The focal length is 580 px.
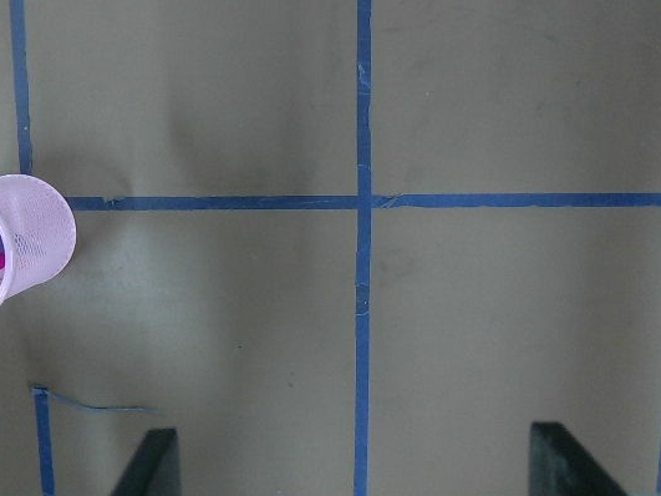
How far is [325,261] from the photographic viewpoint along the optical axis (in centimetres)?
43.0

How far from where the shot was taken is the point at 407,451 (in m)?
0.458

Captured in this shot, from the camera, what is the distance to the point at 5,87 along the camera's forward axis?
0.401 meters

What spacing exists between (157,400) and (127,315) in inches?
2.76

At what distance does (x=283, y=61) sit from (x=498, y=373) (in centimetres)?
28.1

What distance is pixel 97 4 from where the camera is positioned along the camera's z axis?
393 millimetres

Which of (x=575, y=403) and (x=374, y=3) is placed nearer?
(x=374, y=3)

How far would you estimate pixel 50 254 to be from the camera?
1.243 ft

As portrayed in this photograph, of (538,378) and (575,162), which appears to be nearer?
(575,162)

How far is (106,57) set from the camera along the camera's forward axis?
39.9cm

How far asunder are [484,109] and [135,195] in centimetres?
25.9

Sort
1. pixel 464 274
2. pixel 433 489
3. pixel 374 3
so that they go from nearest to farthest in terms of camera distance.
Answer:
pixel 374 3 < pixel 464 274 < pixel 433 489

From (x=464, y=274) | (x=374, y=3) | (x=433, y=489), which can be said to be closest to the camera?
(x=374, y=3)

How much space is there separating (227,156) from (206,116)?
0.032 metres

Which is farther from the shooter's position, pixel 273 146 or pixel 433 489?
pixel 433 489

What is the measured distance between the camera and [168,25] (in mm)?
397

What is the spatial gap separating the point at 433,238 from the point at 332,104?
0.401 feet

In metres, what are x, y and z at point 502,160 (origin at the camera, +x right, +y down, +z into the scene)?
(0.124, -0.063, 0.421)

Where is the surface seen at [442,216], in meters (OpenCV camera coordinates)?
(0.082, -0.023, 0.426)

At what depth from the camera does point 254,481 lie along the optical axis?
0.458m

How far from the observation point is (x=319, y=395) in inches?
17.62

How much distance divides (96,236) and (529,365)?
0.339 metres

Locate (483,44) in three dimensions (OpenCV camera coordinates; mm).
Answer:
(107, -143, 406)
